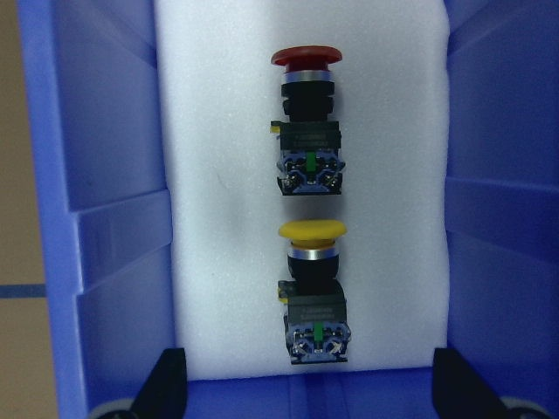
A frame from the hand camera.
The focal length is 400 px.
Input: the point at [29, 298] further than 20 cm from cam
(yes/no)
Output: yes
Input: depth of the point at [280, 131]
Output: around 21.3 cm
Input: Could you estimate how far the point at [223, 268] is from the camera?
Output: around 25.1 cm
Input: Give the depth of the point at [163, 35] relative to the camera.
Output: around 23.6 cm
